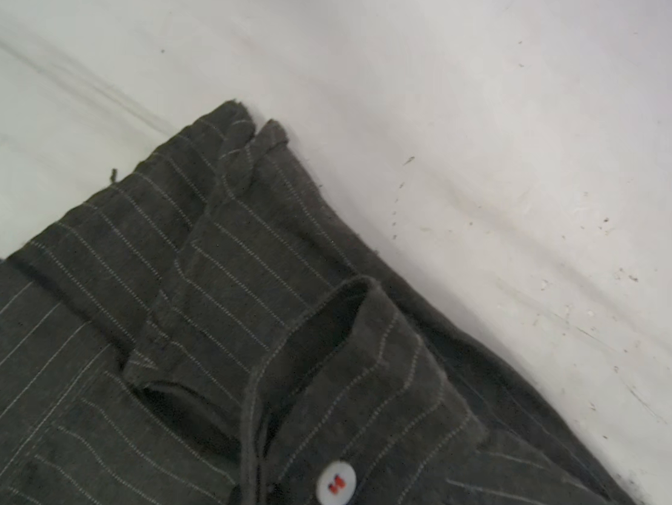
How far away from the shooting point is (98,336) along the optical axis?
0.442 ft

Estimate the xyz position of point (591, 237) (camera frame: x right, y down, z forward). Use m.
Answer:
(0.140, -0.006, 0.263)

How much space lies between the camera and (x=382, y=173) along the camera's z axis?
0.21 metres

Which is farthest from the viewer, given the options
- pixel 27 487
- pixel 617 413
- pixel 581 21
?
pixel 581 21

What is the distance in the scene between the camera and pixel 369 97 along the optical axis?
0.22 meters

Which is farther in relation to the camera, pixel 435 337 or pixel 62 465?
pixel 435 337

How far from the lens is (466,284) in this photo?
0.22 m

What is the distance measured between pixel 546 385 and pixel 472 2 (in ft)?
0.66

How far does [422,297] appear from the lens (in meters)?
0.20

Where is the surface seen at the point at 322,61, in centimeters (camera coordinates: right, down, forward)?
(-0.9, -8.7, 21.0)

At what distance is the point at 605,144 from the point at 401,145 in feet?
0.46

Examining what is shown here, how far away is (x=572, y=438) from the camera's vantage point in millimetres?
224

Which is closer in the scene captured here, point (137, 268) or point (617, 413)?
point (137, 268)

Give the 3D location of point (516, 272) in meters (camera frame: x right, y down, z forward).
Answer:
(0.091, 0.011, 0.235)

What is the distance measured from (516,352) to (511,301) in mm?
25

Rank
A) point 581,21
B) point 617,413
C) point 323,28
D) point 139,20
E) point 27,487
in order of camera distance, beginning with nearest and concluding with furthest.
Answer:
point 27,487, point 139,20, point 323,28, point 617,413, point 581,21

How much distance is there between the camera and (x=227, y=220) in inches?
6.52

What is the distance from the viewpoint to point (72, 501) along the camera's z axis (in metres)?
0.12

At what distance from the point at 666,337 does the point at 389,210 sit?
0.609 feet

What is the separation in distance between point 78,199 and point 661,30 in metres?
0.38

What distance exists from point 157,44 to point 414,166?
13.4 cm

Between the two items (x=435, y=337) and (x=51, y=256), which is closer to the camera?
(x=51, y=256)

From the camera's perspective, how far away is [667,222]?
0.29 m
